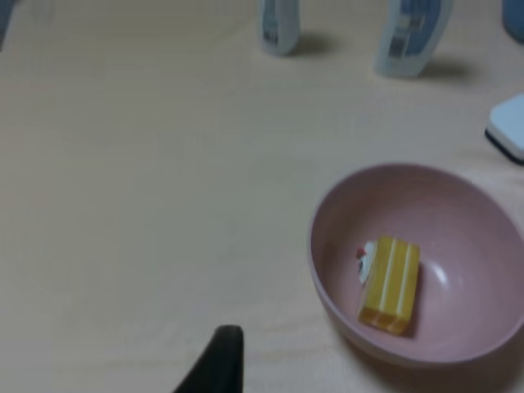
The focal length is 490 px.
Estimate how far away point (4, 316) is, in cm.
39.4
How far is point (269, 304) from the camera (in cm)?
40.0
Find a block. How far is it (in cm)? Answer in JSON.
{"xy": [389, 282], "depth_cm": 37.3}
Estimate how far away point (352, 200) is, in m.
0.395
